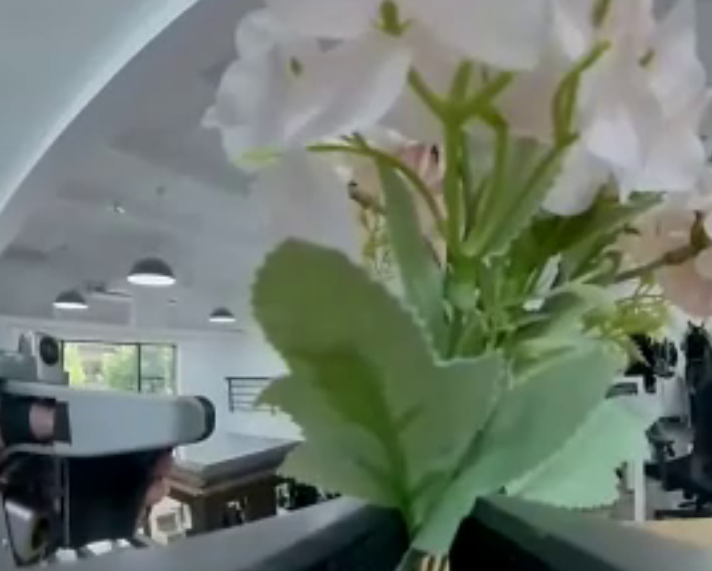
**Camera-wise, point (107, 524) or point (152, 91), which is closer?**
point (107, 524)

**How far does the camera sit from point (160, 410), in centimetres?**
20

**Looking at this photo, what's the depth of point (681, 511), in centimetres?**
162

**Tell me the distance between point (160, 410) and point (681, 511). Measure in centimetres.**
271

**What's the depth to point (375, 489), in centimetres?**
9

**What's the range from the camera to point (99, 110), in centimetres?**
135

